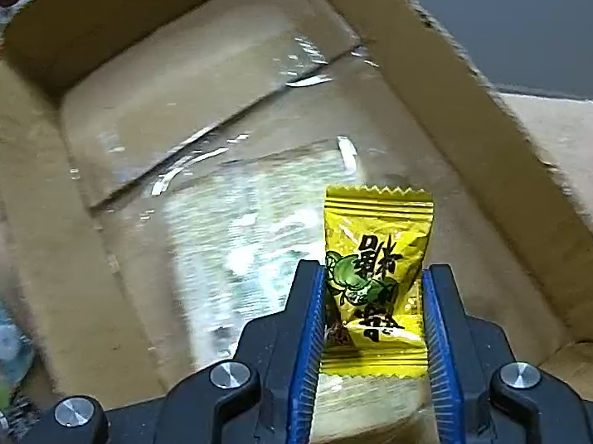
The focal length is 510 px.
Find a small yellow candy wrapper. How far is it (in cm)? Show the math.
Position in the image: (375, 272)
Endpoints: (324, 280), (420, 282)
Size in pixels = sqrt((420 - 324)^2 + (282 - 280)^2) = 96 px
True size ≈ 2.2 cm
Depth = focal length * true size / size in pixels = 510 * 2.2 / 96 = 11.7 cm
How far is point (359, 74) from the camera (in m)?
0.234
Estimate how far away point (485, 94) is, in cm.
16.4
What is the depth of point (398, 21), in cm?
19.4
